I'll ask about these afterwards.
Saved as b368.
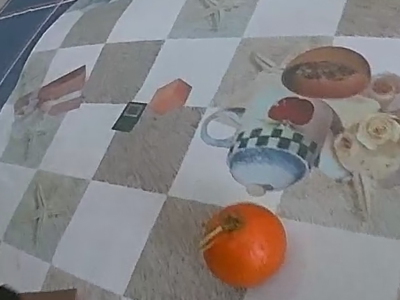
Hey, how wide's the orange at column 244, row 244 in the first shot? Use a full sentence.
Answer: Width-wise, the orange at column 244, row 244 in the first shot comes in at 3.6 cm.
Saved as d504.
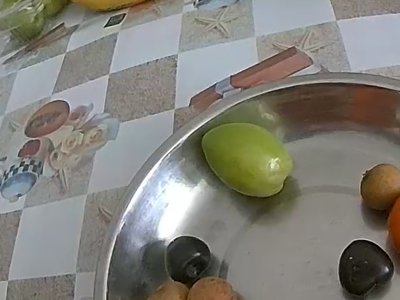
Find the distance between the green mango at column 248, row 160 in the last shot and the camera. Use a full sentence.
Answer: The camera is separated from the green mango at column 248, row 160 in the last shot by 23.5 cm.
